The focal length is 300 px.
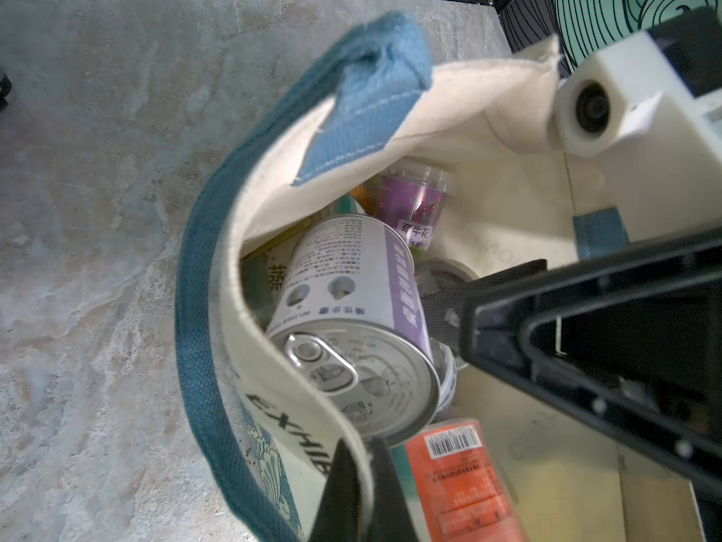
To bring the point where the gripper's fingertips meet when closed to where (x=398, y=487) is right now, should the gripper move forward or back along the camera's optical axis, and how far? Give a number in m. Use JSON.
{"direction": "back", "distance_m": 0.022}

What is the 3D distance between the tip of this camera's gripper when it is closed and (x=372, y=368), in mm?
31

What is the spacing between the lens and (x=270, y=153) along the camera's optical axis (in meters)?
0.07

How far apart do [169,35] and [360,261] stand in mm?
301

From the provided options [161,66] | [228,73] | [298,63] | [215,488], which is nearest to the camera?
[215,488]

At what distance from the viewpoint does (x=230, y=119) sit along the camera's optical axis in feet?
0.96

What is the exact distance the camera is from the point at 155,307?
23.5cm

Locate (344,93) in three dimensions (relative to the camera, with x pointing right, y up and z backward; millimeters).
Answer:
(-4, 41, -75)

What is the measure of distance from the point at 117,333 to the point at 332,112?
0.24 meters

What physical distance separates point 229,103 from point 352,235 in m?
0.23

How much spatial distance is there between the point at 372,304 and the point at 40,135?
0.925ft

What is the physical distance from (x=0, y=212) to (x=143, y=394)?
150mm

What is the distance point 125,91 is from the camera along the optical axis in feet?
0.83

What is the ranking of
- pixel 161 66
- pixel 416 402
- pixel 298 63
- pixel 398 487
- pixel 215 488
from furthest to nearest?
1. pixel 298 63
2. pixel 161 66
3. pixel 215 488
4. pixel 416 402
5. pixel 398 487

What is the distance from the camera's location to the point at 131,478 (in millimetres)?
210

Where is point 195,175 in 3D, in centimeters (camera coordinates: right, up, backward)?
(-14.6, 7.8, -26.8)

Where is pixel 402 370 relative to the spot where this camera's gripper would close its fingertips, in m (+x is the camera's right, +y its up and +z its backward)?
(0.017, 0.016, -0.024)

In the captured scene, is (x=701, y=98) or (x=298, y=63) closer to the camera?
(x=701, y=98)

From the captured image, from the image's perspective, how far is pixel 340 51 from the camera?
0.07 m

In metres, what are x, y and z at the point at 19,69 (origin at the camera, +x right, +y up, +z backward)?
(-0.252, 0.139, -0.224)

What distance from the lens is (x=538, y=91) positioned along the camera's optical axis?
0.12 meters

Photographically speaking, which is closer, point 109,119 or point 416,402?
point 416,402

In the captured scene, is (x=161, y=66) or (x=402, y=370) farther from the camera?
(x=161, y=66)

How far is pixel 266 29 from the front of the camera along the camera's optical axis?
330mm

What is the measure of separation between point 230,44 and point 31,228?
232 mm

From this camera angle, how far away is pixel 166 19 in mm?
282

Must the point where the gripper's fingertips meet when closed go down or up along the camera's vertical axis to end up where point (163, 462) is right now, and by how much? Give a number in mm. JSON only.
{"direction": "down", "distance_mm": 80}
